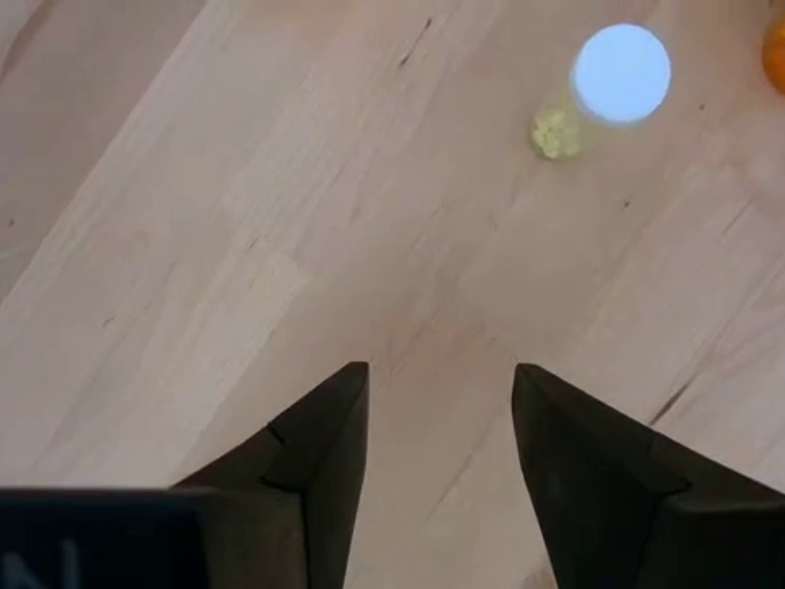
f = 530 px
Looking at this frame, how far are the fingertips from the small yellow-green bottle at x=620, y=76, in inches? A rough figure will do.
From the fingertips, the distance to the small yellow-green bottle at x=620, y=76 comes to 4 in.
